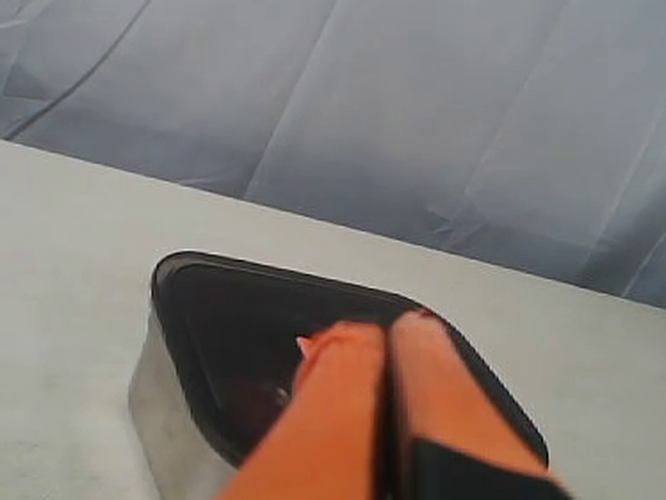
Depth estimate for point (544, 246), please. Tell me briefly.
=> About 1.097 m.
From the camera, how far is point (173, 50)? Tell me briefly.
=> About 0.789 m.
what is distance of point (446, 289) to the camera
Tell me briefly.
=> About 0.854 m from the camera.
